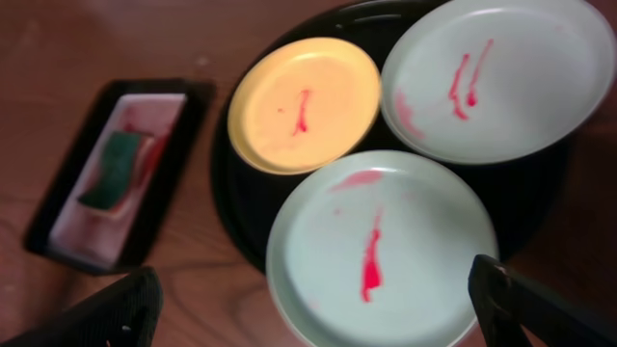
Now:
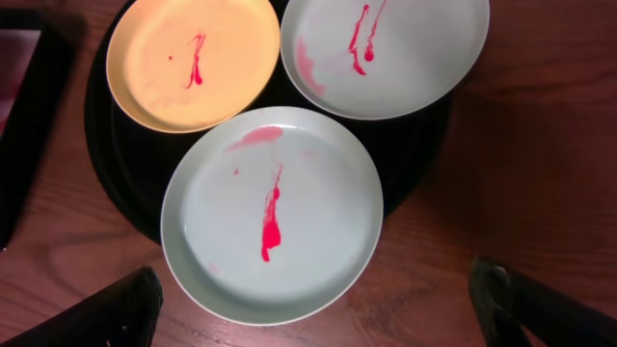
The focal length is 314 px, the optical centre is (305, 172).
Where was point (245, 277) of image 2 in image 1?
[345, 316]
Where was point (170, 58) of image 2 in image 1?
[279, 110]
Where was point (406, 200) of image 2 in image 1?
[520, 250]
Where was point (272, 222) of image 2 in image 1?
[372, 262]
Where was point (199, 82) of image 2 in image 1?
[304, 130]
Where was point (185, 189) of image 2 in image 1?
[290, 225]
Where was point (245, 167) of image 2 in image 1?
[346, 207]
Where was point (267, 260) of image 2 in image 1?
[368, 301]
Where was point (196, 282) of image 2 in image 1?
[298, 316]
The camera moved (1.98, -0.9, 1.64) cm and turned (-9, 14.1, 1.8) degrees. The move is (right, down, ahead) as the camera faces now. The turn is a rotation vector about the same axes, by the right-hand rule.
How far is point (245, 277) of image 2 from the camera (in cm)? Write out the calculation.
Match in image 1: (345, 316)
Lens distortion: small
With the camera's turn undone = (345, 316) rotated by (9, -14.1, -1.8) degrees = (271, 259)
Disparity in x = 271 − 245 = 26 px
Pixels from centre = 271 − 305 = -34 px
Depth = (focal length × move right − pixels from centre × move ahead) ÷ disparity = (314 × 1.98 − (-34) × 1.64) ÷ 26 = (621.72 − (-55.76)) ÷ 26 = 677.48 ÷ 26 = 26.1 cm
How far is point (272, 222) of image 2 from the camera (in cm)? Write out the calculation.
Match in image 1: (372, 262)
Lens distortion: small
With the camera's turn undone = (372, 262) rotated by (9, -14.1, -1.8) degrees = (295, 208)
Disparity in x = 295 − 272 = 23 px
Pixels from centre = 295 − 305 = -10 px
Depth = (focal length × move right − pixels from centre × move ahead) ÷ disparity = (314 × 1.98 − (-10) × 1.64) ÷ 23 = (621.72 − (-16.4)) ÷ 23 = 638.12 ÷ 23 = 27.7 cm
